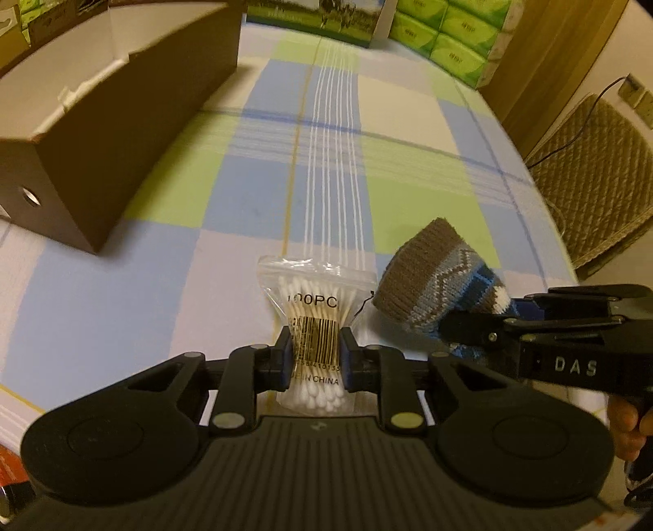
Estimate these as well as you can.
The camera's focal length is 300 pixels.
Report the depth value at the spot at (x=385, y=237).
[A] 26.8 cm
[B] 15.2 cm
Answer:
[A] 26.8 cm
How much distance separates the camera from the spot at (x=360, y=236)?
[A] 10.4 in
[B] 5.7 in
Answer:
[A] 10.4 in
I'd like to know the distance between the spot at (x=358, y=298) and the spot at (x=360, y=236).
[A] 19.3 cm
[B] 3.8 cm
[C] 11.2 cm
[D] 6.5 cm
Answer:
[C] 11.2 cm
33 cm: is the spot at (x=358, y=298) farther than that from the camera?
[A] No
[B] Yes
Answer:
[A] No
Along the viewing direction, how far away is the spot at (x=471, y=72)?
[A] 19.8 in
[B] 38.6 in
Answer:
[A] 19.8 in
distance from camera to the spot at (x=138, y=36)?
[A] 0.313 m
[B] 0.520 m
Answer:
[A] 0.313 m
